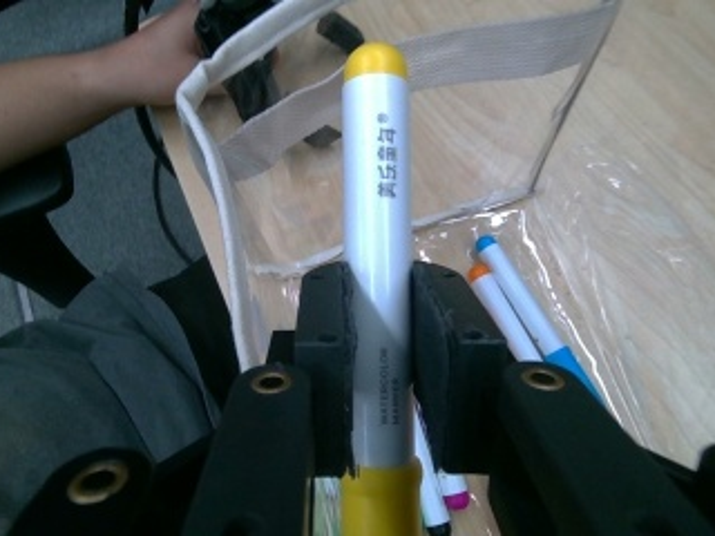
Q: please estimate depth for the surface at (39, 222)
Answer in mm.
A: 467 mm
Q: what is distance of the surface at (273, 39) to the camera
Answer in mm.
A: 174 mm
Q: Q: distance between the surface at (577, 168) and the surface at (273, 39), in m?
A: 0.268 m
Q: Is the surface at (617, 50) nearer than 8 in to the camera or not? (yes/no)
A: No
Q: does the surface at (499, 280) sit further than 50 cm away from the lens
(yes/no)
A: No
